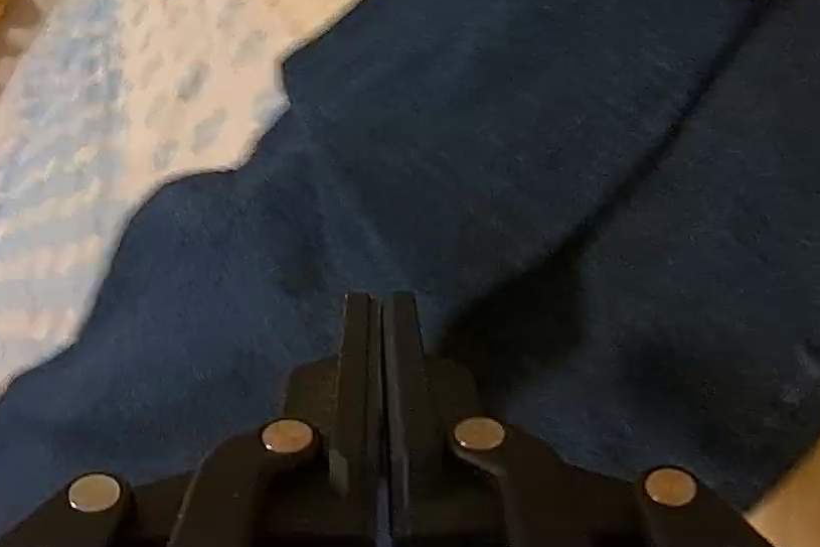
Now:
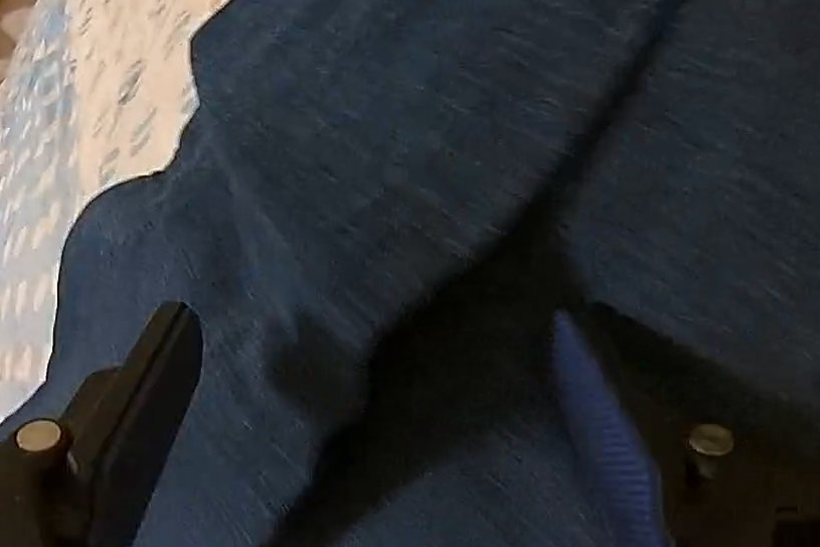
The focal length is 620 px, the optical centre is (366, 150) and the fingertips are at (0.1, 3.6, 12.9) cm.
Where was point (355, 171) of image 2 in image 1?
[442, 199]
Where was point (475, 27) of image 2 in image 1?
[544, 104]
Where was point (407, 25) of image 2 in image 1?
[490, 92]
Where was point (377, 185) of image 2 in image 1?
[459, 212]
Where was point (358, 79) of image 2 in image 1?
[449, 128]
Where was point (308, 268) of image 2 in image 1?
[407, 270]
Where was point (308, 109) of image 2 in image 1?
[405, 145]
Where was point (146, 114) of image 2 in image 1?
[211, 115]
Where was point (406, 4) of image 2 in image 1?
[490, 75]
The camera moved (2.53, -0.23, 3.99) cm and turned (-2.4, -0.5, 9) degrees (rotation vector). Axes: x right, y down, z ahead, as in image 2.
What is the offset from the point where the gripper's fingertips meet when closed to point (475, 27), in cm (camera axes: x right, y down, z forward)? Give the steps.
Match in image 1: (544, 104)
Lens distortion: small
Corrected for the turn = (544, 104) rotated by (2.4, 0.5, -9) degrees = (539, 50)
Disparity in x = 539 - 475 = 64 px
Pixels from centre = 539 - 366 = 173 px
Depth = (focal length × move right - pixels from centre × move ahead) / disparity = (620 × 2.53 - 173 × 3.99) / 64 = (1568.6 - 690.27) / 64 = 878.33 / 64 = 13.7 cm
Right of the camera = (x - centre x) × depth / focal length = (475 - 366) × 13.7 / 620 = 2.4 cm
Down from the camera = (y - centre y) × depth / focal length = (27 - 150) × 13.7 / 620 = -2.7 cm
From the fingertips = (right, down, depth) - fingertips = (2.4, -2.7, 13.7) - (0.1, 3.6, 12.9) = (2.3, -6.3, 0.8) cm
Between the fingers? no
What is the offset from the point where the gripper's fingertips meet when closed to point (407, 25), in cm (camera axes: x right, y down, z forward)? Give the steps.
Match in image 1: (490, 92)
Lens distortion: small
Corrected for the turn = (490, 92) rotated by (2.4, 0.5, -9) degrees = (484, 46)
Disparity in x = 484 - 407 = 77 px
Pixels from centre = 484 - 366 = 118 px
Depth = (focal length × move right - pixels from centre × move ahead) / disparity = (620 × 2.53 - 118 × 3.99) / 77 = (1568.6 - 470.82) / 77 = 1097.78 / 77 = 14.3 cm
Right of the camera = (x - centre x) × depth / focal length = (407 - 366) × 14.3 / 620 = 0.9 cm
Down from the camera = (y - centre y) × depth / focal length = (25 - 150) × 14.3 / 620 = -2.9 cm
From the fingertips = (right, down, depth) - fingertips = (0.9, -2.9, 14.3) - (0.1, 3.6, 12.9) = (0.8, -6.5, 1.4) cm
Between the fingers? no
